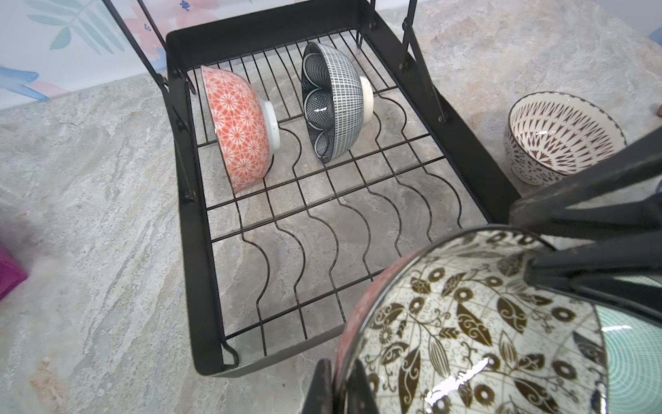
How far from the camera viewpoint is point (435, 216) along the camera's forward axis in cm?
29.1

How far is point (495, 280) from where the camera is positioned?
4.95 inches

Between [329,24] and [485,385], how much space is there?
46.5cm

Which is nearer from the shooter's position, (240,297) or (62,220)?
(240,297)

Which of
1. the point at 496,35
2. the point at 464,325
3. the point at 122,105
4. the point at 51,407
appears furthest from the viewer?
the point at 496,35

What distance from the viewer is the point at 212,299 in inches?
9.01

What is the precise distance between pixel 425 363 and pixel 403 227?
0.168 metres

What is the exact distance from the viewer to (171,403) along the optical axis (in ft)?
0.736

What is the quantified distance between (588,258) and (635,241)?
12 mm

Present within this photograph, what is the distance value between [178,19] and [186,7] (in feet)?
0.070

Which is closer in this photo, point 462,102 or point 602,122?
point 602,122

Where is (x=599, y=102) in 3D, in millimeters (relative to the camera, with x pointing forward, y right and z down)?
(371, 384, -140)

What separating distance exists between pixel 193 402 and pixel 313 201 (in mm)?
207

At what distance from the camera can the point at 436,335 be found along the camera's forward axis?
133 mm

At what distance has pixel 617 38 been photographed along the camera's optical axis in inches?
17.45

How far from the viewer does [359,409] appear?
0.067 meters

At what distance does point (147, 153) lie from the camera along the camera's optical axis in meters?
0.363

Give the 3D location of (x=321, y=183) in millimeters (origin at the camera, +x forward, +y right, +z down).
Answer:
(318, -10, -25)

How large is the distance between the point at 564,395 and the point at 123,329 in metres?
0.339

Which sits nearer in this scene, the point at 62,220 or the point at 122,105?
the point at 62,220

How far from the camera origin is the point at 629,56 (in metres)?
0.419

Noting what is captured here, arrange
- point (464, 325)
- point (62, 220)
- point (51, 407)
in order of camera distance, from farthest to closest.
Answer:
point (62, 220) → point (51, 407) → point (464, 325)

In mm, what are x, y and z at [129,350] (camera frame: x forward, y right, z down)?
(248, -186, 125)
